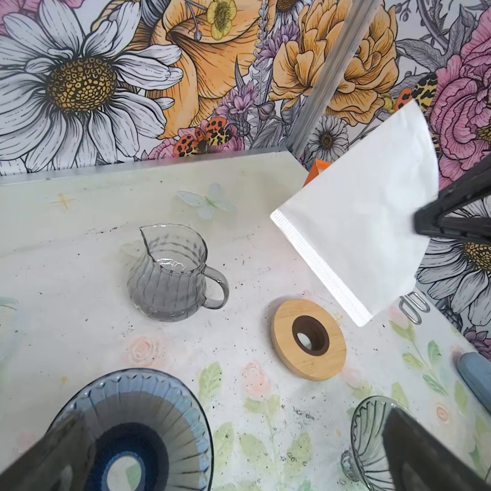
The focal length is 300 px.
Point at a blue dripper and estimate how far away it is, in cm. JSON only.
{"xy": [173, 417], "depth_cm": 20.3}
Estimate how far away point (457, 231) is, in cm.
19.9
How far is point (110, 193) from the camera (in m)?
0.52
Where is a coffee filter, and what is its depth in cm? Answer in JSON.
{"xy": [363, 217], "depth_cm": 21.3}
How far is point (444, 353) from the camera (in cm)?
56.1
